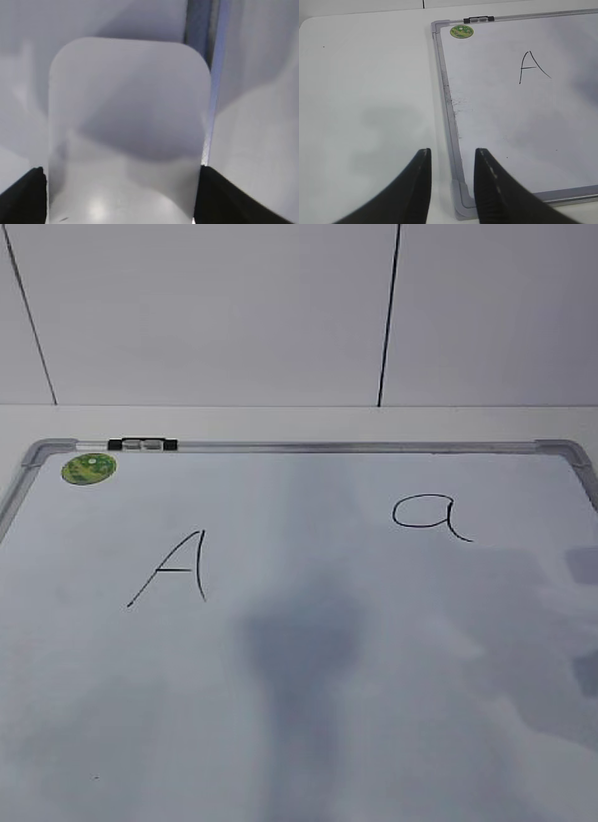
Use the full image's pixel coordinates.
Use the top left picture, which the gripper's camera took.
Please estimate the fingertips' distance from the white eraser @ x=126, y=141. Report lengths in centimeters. 2.5 cm.
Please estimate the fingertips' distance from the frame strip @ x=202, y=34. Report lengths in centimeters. 7.7 cm.
